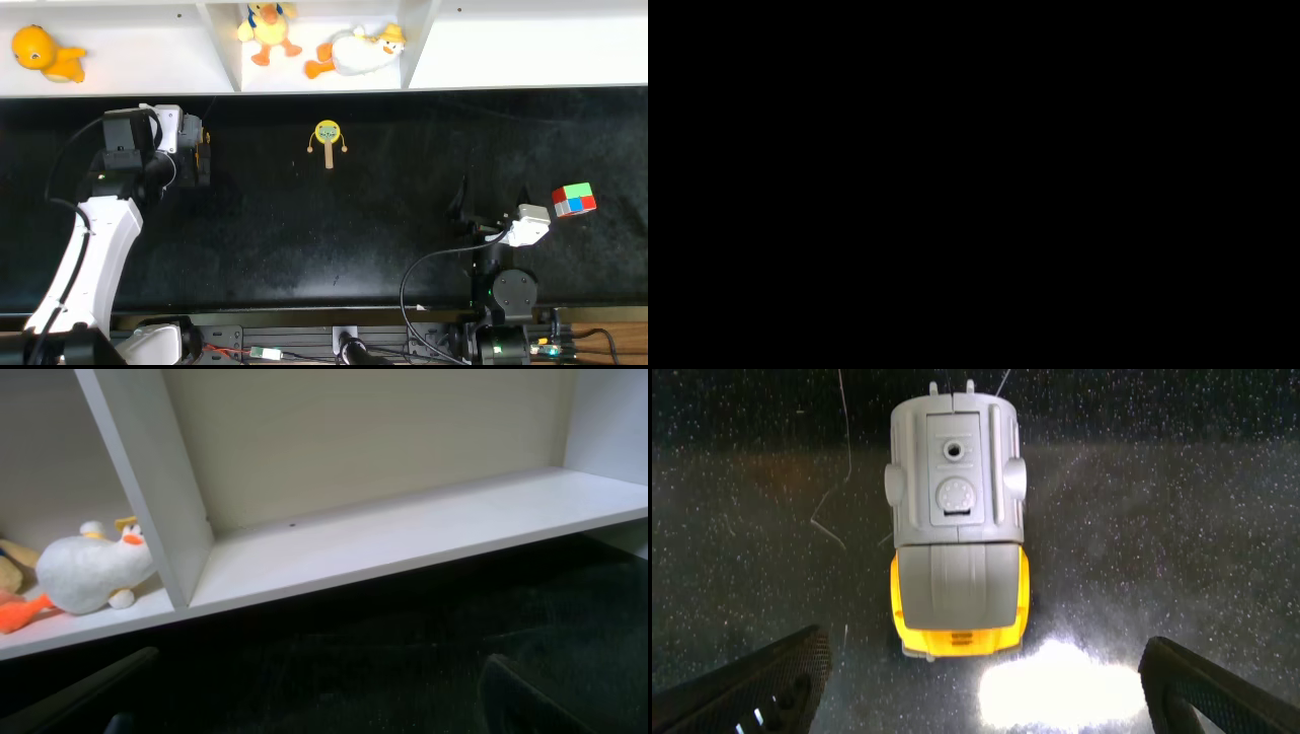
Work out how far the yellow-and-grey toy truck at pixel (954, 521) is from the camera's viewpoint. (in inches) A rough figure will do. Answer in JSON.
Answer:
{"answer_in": 4}
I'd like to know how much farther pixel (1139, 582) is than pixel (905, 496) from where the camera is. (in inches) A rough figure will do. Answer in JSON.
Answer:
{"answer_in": 3}
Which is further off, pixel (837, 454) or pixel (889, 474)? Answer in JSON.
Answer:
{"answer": "pixel (837, 454)"}
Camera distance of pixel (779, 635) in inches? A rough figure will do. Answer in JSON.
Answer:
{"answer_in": 7}
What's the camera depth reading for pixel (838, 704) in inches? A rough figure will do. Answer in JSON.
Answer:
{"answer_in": 7}
